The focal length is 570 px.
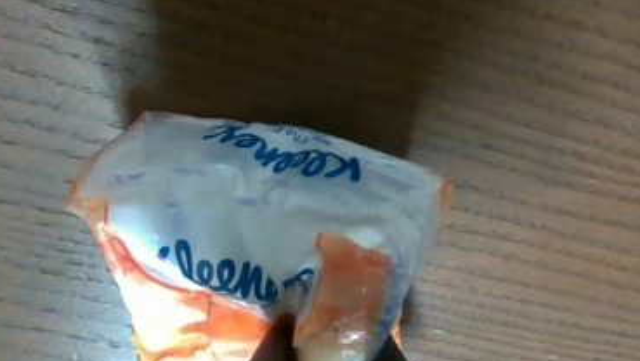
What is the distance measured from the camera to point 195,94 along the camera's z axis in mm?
93

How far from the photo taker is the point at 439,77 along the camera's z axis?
94 millimetres

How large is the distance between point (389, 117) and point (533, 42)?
0.026 metres

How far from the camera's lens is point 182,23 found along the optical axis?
0.284 feet

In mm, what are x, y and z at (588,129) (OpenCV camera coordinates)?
(48, -9, 101)

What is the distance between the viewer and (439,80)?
0.309 feet

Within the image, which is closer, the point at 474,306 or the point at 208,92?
the point at 208,92

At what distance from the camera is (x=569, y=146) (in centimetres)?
10.3

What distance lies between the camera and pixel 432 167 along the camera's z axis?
104 mm

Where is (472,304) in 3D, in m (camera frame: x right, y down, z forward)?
(0.033, 0.027, 0.124)

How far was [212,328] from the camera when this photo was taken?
0.090 m

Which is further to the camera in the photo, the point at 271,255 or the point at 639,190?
the point at 639,190

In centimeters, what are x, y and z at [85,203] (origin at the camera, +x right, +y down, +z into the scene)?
(-3.6, 0.4, 8.7)

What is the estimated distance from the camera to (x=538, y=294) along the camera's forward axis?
0.124 meters

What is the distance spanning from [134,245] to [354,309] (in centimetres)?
3.4

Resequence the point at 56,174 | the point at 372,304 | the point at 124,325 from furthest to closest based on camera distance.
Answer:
the point at 124,325
the point at 56,174
the point at 372,304

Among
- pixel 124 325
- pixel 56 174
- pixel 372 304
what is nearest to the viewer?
pixel 372 304

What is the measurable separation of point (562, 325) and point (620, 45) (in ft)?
0.219

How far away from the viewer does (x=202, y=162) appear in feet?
0.281

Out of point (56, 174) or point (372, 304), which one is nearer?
point (372, 304)

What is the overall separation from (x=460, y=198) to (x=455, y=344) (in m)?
0.042

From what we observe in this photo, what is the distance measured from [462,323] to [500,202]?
0.109 ft
